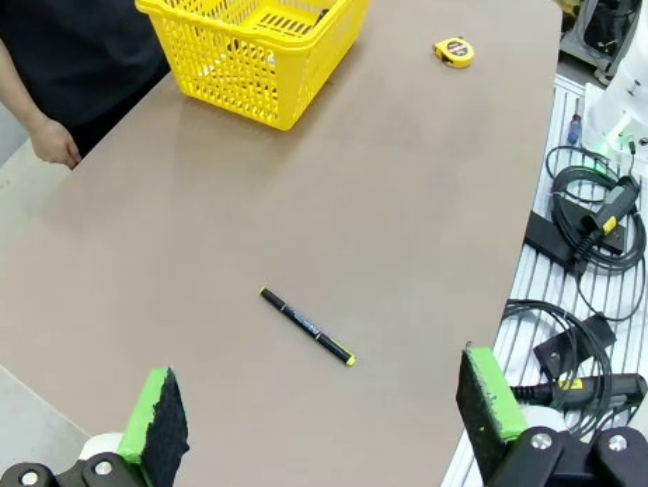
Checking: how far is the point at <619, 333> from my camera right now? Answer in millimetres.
That's 753 millimetres.

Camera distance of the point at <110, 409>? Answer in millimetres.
Its depth is about 494 millimetres.

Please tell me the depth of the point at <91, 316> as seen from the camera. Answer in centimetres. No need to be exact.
The camera is 55 centimetres from the point at <91, 316>.

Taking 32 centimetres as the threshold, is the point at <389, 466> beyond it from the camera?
yes

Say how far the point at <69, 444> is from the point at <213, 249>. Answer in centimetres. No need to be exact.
Around 104 centimetres, point to point.

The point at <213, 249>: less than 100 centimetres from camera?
yes

